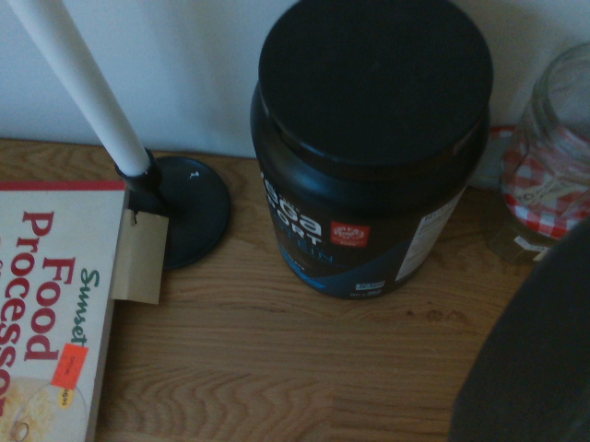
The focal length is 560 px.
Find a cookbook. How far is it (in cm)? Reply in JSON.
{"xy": [51, 314], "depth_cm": 43.0}
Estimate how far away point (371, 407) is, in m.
0.424
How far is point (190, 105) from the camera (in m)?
0.450
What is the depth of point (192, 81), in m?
0.420
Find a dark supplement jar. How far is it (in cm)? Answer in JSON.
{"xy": [373, 148], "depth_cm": 23.0}
